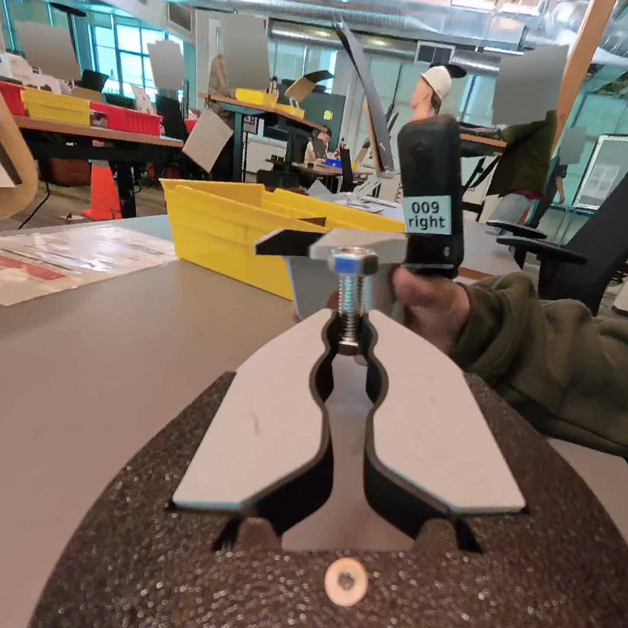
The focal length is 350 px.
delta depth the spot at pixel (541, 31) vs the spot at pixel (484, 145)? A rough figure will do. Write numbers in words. seven feet
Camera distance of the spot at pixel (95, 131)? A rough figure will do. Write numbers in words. six feet
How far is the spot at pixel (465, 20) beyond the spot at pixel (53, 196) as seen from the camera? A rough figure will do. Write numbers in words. four feet
